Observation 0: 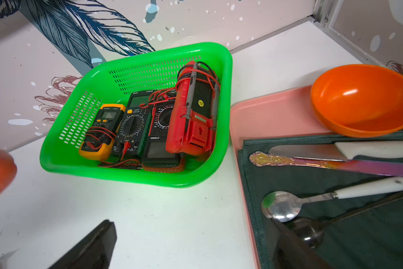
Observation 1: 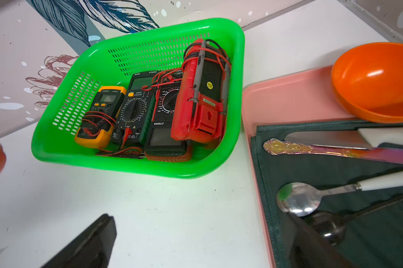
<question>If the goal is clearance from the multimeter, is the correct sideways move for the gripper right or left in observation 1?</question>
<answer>right</answer>
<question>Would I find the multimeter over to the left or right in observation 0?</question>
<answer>left</answer>
